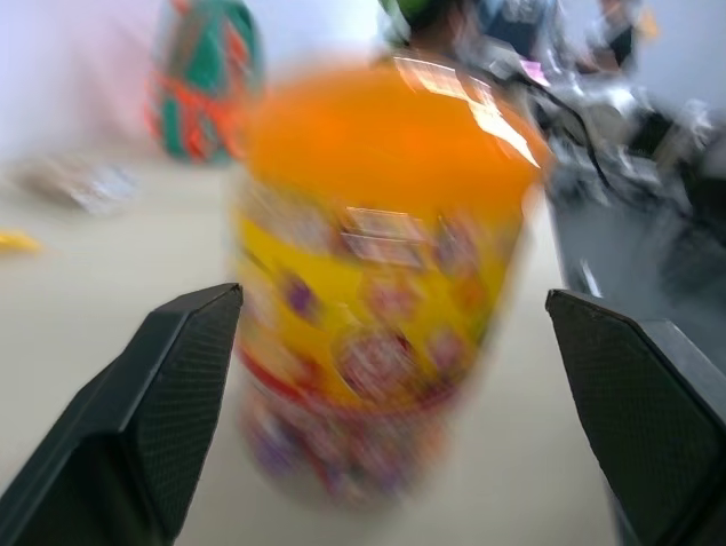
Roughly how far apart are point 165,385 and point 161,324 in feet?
0.039

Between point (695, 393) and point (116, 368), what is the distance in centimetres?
8.1

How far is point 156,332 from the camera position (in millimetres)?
70

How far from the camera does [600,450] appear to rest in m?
0.080

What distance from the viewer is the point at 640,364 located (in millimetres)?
70

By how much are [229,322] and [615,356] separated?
7.4 cm

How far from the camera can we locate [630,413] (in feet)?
0.234

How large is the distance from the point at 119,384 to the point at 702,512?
80 millimetres

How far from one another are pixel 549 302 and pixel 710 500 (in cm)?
5.3

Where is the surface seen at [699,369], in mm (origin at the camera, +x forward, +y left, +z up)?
(64, -49, -14)

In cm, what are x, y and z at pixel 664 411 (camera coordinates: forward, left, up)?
(6.5, -4.4, -2.0)

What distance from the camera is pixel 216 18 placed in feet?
1.819

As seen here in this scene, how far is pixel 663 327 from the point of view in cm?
7.3

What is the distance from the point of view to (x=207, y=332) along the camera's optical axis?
80mm

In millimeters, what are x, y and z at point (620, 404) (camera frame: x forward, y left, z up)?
(74, -43, -22)

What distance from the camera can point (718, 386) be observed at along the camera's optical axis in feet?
0.203

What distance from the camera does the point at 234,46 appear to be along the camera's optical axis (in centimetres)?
59.6

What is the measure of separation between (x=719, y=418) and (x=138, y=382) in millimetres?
77
